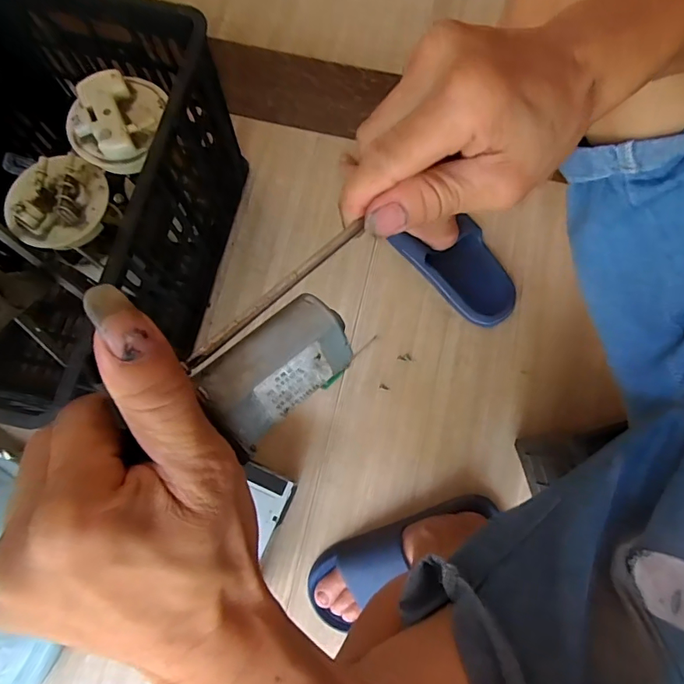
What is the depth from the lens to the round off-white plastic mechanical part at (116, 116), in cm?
52.3
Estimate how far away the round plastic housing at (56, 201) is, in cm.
52.3
